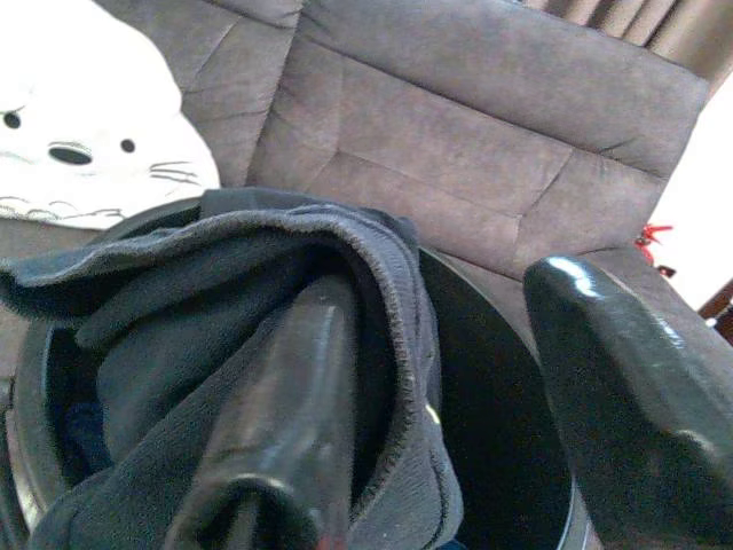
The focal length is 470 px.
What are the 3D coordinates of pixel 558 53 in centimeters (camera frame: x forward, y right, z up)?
(92.5, 38.3, 43.1)

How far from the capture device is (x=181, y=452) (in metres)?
0.100

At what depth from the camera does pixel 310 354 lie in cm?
6.6

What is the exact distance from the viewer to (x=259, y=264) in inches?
4.19

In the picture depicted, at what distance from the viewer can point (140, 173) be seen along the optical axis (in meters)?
0.603

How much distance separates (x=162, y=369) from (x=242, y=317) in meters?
0.028

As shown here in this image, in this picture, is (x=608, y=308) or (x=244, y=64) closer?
(x=608, y=308)

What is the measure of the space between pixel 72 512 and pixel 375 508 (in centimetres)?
8.0

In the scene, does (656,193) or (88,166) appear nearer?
(88,166)

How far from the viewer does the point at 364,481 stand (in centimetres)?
8.6

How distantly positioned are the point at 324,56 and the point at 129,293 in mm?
883

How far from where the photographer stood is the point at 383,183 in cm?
92.4

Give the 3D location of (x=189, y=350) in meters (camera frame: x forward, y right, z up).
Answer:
(0.118, -0.045, -0.021)

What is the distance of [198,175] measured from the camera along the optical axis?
658 mm

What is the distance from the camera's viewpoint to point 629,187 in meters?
0.999

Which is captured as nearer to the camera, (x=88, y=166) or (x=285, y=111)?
(x=88, y=166)

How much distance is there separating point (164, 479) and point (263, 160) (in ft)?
2.872

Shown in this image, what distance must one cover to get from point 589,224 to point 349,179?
1.710 feet

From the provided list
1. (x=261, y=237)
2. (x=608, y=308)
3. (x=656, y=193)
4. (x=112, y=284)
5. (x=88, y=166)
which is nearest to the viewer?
(x=608, y=308)

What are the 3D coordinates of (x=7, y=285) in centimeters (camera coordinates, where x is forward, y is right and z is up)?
(12.4, -9.7, -0.4)

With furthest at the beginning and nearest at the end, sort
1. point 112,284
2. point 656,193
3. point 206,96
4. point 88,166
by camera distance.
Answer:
1. point 656,193
2. point 206,96
3. point 88,166
4. point 112,284

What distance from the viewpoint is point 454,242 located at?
96.9 cm

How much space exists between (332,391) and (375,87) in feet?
3.033
